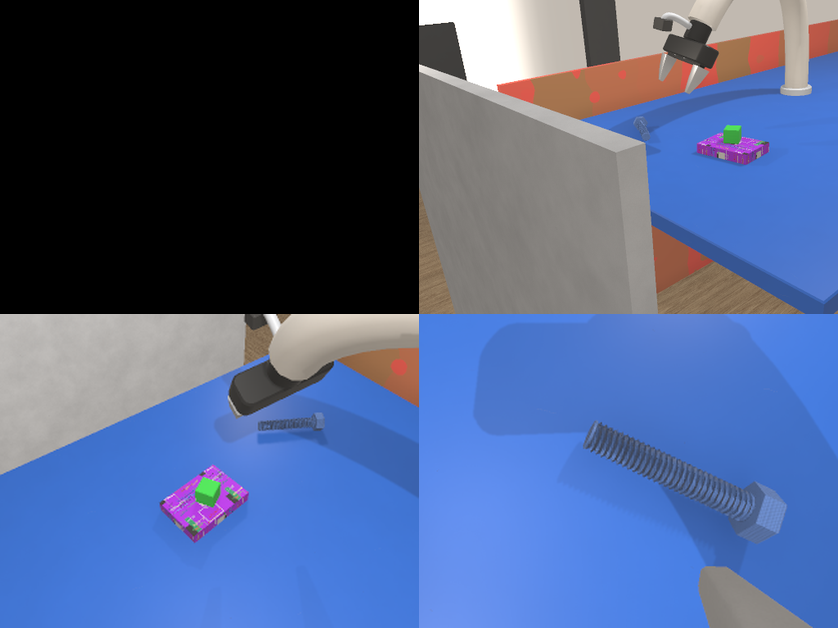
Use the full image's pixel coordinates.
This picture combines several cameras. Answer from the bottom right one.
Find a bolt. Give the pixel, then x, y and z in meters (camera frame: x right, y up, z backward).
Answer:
(745, 506), at (0.069, -0.020, -0.251)

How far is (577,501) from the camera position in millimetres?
248

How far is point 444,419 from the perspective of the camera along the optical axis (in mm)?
227

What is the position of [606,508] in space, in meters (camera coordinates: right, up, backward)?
(-0.015, -0.024, -0.253)

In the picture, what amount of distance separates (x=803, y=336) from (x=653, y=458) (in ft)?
0.527

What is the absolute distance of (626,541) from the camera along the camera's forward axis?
0.255 m

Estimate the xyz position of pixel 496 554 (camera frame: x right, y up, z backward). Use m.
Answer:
(-0.080, -0.050, -0.233)

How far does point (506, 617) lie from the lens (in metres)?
0.234

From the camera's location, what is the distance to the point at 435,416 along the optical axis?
0.739 feet

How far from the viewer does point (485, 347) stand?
23.5 cm

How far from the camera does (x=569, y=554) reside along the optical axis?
0.805 ft

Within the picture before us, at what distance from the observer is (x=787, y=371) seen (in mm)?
293
